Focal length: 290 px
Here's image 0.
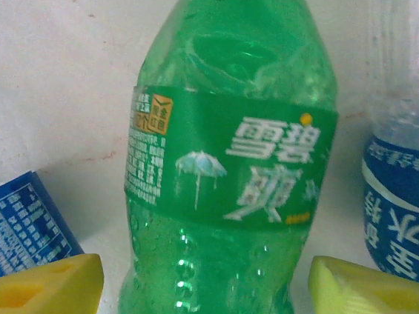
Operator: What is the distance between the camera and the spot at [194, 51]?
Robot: ~2.8 inches
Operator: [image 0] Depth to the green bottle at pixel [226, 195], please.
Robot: ~2.7 inches
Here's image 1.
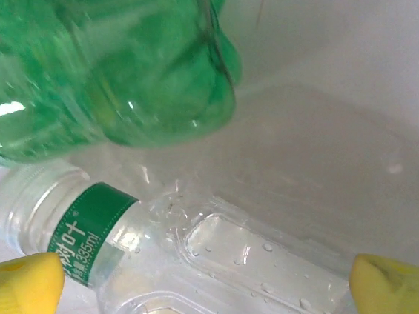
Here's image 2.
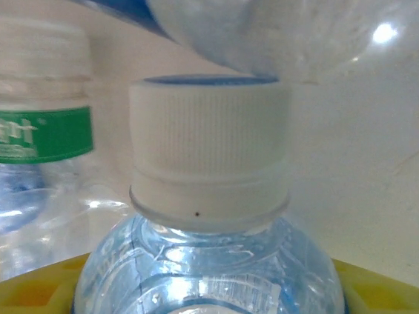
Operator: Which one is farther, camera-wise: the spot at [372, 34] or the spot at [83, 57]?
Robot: The spot at [83, 57]
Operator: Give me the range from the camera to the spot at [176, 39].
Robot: ~4.1 inches
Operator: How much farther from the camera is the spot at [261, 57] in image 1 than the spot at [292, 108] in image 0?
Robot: 1.5 inches
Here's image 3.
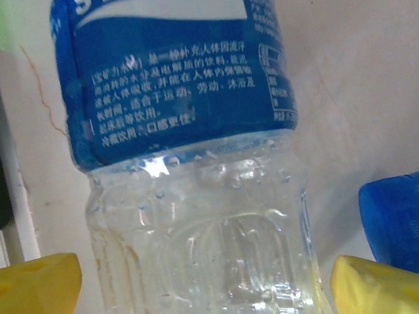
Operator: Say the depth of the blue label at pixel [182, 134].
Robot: ~2.2 inches
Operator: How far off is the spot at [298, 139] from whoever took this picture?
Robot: ~4.5 inches
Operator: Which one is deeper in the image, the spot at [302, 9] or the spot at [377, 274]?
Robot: The spot at [302, 9]
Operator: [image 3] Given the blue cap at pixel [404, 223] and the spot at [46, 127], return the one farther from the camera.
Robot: The spot at [46, 127]
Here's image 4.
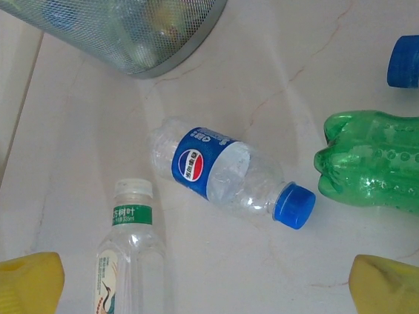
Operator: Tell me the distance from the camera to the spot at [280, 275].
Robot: ~9.1 inches
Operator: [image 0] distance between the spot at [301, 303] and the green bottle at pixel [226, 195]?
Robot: ~4.1 inches
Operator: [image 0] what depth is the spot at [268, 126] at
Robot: ~2.7 inches
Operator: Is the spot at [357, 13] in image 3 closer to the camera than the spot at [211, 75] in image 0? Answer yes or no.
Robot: No
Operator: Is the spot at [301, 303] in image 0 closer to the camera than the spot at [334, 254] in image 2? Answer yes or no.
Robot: No
